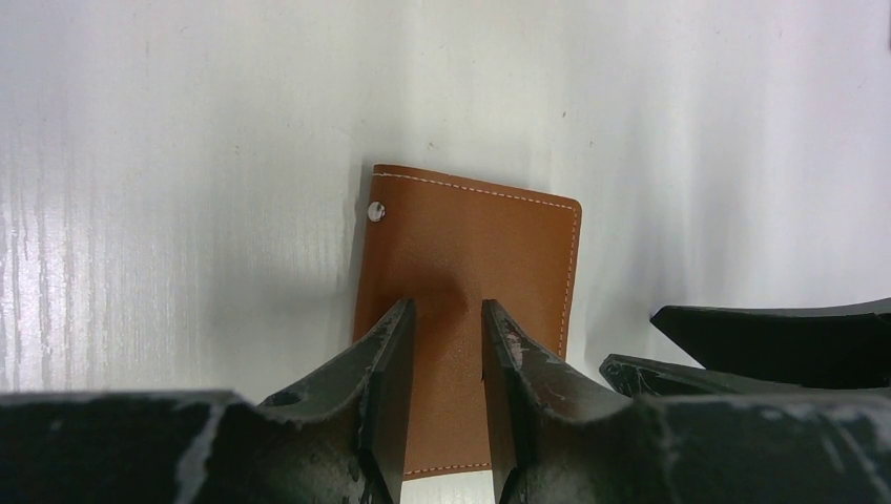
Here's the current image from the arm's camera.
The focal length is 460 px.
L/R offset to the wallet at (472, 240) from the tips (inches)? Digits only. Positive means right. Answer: 0.3
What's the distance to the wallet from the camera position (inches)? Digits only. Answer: 6.2
